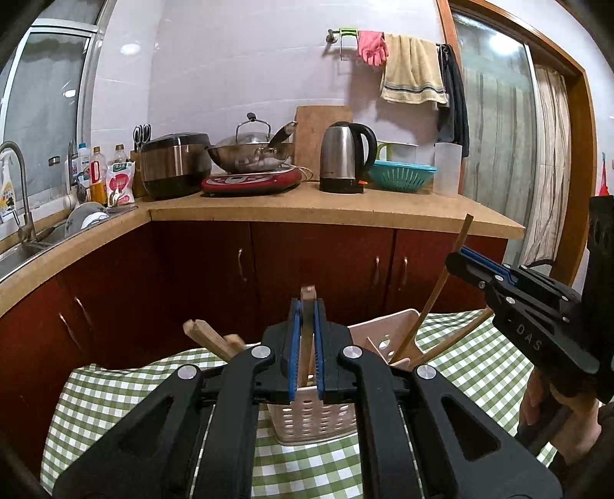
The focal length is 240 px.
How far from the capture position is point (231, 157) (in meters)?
0.712

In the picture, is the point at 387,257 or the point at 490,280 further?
the point at 387,257

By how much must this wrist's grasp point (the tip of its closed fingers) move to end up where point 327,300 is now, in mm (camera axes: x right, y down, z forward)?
(56, 110, 511)

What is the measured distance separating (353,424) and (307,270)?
42.3 centimetres

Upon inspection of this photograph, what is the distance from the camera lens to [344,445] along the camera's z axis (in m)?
0.216

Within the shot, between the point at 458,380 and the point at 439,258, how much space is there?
13.36 inches

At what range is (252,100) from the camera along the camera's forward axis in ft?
3.163

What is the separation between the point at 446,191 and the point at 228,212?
0.784 m

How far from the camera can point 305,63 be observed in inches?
33.96

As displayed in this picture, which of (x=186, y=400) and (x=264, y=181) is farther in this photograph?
(x=264, y=181)

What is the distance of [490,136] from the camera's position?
1040mm

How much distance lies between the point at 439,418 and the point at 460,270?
0.450ft

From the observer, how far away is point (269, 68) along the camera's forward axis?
0.891 m

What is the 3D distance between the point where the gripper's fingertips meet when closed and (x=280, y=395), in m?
0.069

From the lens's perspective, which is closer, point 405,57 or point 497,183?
point 405,57

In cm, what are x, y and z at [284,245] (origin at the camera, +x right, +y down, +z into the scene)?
(-5.8, -0.7, 59.6)

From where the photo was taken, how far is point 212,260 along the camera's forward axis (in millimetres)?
649

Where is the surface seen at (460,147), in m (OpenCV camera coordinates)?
(0.575, -0.378, 0.696)

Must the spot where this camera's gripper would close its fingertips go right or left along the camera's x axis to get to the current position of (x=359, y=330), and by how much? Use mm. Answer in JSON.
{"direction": "right", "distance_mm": 56}

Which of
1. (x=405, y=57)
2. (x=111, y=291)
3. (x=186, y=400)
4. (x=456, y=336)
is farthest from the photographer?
(x=405, y=57)

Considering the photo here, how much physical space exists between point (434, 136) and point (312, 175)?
61.8 cm

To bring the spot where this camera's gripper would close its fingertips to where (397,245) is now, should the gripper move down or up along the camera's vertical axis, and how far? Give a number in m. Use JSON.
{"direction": "up", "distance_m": 0.041}

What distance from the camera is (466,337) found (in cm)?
37.0

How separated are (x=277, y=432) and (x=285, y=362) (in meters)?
0.222

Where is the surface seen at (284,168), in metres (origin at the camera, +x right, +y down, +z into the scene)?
(-0.081, -0.286, 0.817)

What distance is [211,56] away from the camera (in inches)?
34.59

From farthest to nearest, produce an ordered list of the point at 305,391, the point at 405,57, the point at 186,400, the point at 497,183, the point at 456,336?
the point at 497,183, the point at 405,57, the point at 456,336, the point at 305,391, the point at 186,400
